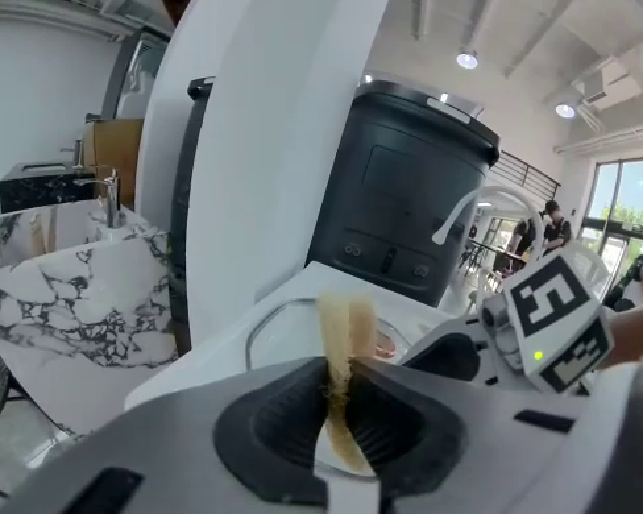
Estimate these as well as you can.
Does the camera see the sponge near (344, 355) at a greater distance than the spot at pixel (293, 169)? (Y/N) N
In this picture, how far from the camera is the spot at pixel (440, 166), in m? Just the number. 0.498
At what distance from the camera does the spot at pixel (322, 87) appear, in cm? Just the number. 28.8
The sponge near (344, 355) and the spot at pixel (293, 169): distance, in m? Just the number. 0.319
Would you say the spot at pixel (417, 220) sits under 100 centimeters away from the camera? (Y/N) Y
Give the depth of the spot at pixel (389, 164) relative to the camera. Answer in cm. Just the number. 51.8
